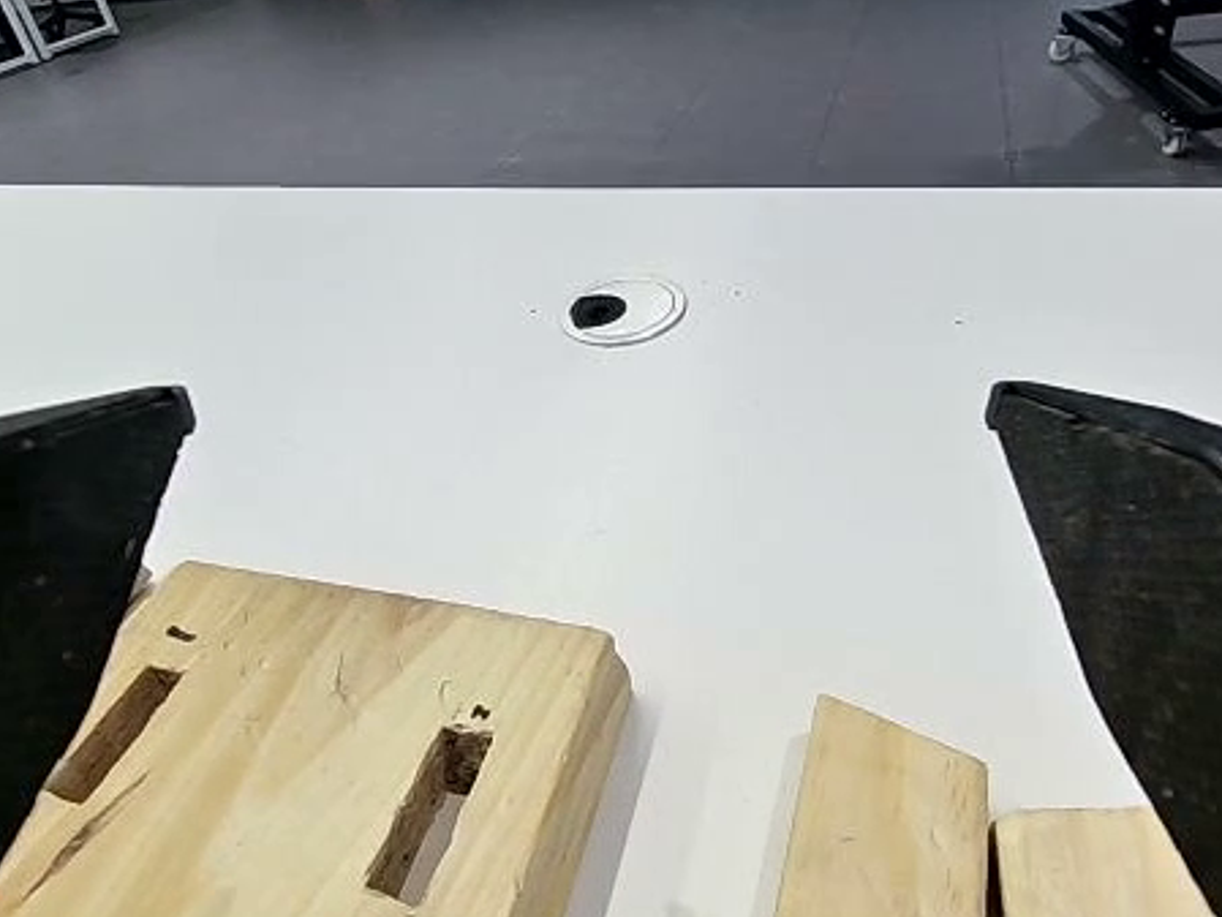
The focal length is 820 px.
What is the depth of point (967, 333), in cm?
31.6
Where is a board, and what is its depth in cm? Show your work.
Pixel: (883, 893)
Edge pixels: (789, 836), (985, 843)
Span in pixels = √((985 - 789)² + (843 - 836)²) = 196 px
Actual span ≈ 3.6 cm
Distance from the camera = focal length · actual span / span in pixels = 820 · 3.6 / 196 = 15.1 cm
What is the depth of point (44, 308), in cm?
48.5
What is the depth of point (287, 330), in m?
0.41
